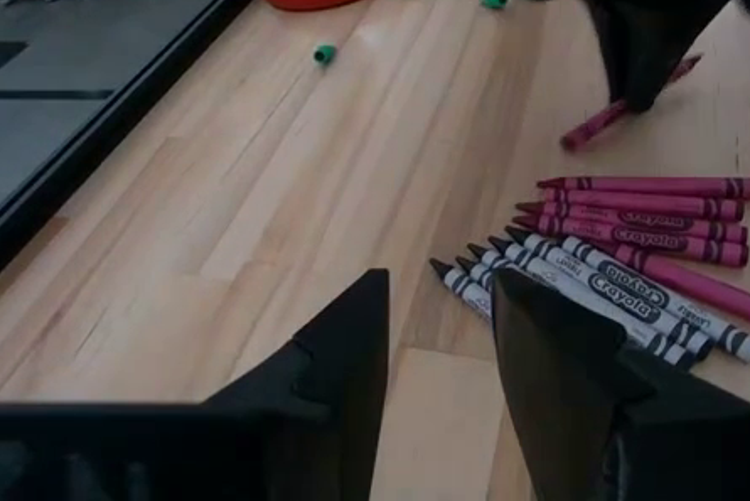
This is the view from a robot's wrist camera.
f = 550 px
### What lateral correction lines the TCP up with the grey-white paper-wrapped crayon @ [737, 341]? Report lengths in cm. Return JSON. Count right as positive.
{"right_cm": 10.4}

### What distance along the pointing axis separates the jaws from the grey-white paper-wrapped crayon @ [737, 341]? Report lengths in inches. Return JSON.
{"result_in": 2.4}

